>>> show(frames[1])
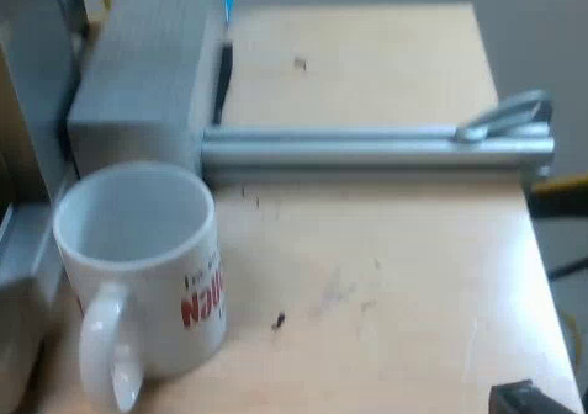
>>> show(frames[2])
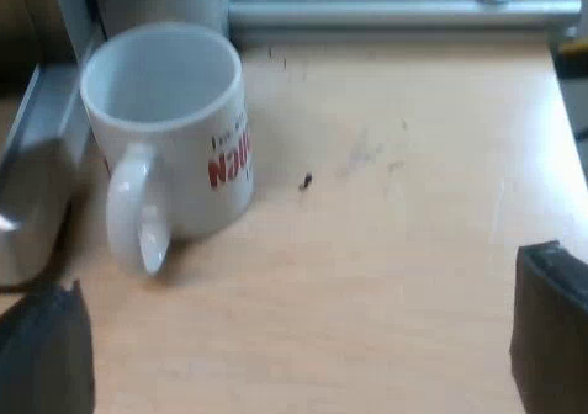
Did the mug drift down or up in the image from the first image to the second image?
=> Up.
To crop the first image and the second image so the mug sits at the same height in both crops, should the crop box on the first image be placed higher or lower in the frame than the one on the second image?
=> Lower.
